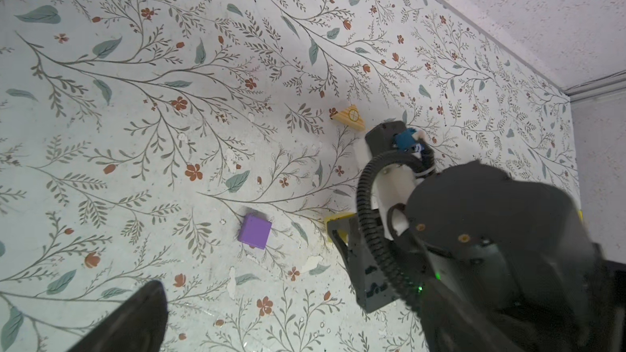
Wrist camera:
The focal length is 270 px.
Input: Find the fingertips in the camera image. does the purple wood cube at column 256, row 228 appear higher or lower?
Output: Higher
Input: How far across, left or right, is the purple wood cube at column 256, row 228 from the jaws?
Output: Left by 0.044 meters
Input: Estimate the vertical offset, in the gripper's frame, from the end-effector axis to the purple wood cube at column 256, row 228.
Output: Down by 0.132 meters
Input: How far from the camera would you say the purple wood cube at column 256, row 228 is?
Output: 0.307 meters
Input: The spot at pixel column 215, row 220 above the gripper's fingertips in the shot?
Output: Yes
